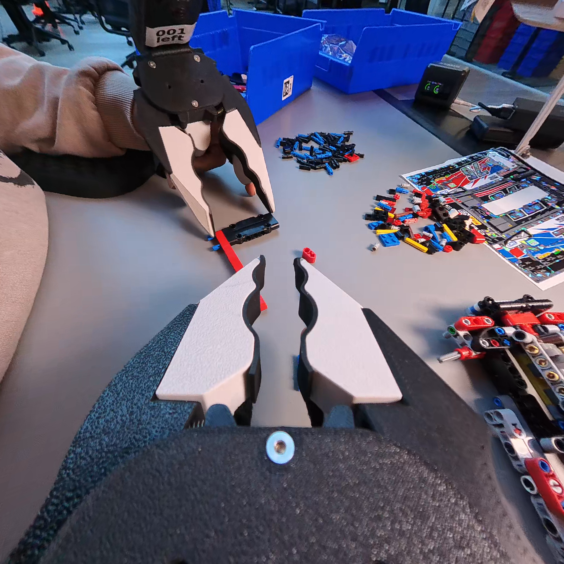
> Would the surface at column 46, row 387 be farther from the viewpoint than the surface at column 550, row 49? Reply YES or NO.
NO
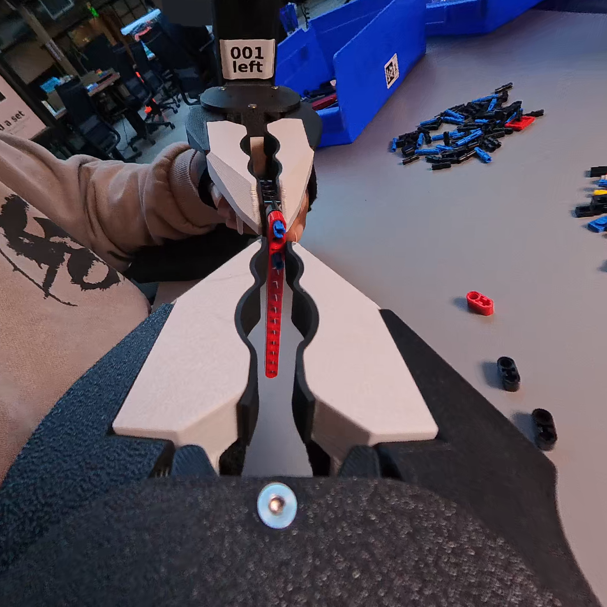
> Would the surface at column 550, row 392 be farther from the viewpoint than the surface at column 508, row 452? Reply YES or NO.
YES
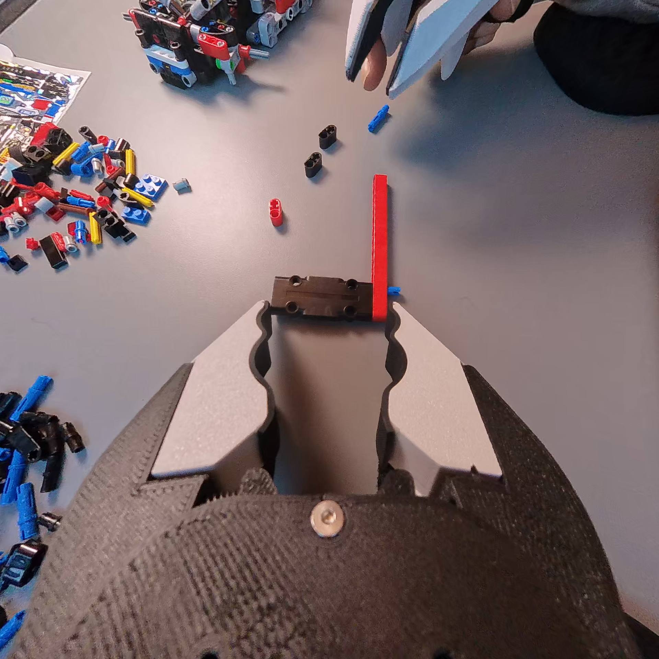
> Would the surface at column 376, row 270 be farther from the viewpoint than the surface at column 68, row 35? Reply YES or NO.
NO
